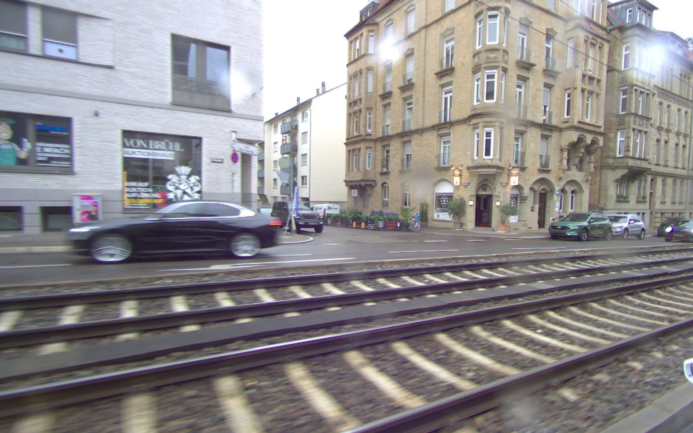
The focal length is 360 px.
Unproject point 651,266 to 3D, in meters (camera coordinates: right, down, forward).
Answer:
(8.23, 1.29, 9.76)

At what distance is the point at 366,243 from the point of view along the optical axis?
14021 mm

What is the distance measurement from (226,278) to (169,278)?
37.5 inches

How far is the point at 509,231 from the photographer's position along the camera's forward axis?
22.9 meters

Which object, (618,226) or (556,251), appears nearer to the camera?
(556,251)

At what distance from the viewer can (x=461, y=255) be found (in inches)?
400

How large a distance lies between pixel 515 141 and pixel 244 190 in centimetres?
1919

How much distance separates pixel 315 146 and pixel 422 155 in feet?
68.3

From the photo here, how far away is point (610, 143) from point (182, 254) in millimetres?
35584

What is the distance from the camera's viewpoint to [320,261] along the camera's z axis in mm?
8012

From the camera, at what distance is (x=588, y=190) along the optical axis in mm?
32412

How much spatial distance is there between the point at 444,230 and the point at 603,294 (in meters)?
16.2

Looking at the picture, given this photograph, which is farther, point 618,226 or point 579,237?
point 618,226

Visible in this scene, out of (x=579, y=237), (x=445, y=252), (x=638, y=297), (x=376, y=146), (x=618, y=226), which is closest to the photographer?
(x=638, y=297)

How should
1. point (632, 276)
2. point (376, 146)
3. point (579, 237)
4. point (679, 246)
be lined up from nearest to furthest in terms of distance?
point (632, 276) → point (679, 246) → point (579, 237) → point (376, 146)

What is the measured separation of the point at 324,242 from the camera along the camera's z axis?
13.6 metres

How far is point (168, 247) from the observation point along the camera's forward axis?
351 inches

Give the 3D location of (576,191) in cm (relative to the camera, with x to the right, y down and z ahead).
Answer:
(1875, -194, 2957)

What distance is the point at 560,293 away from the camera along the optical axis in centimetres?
643

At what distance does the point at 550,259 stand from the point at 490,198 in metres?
14.2

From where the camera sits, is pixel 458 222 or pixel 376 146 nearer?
pixel 458 222

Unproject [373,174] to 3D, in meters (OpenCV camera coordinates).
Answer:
(2.50, -3.81, 34.00)

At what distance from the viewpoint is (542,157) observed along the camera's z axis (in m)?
26.9
